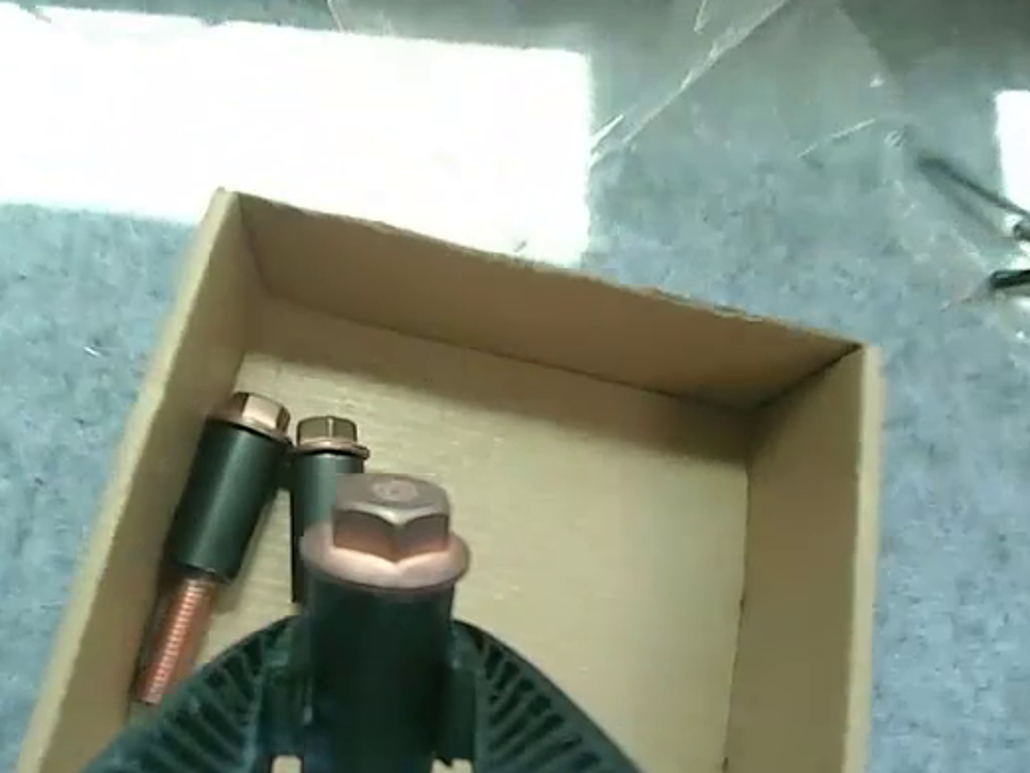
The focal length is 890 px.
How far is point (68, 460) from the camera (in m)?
0.224
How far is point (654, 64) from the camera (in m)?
0.279
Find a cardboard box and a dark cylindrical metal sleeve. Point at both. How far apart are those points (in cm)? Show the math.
Cardboard box: pixel (656, 462), depth ≈ 23.9 cm
Dark cylindrical metal sleeve: pixel (233, 478), depth ≈ 20.8 cm
Offset in the image plane ≈ 10.7 cm
Depth offset = 23.9 − 20.8 = 3.1 cm
Distance = √(offset in the image plane² + depth offset²) = √(10.7² + 3.1²) = 11.1 cm
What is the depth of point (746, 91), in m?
0.280
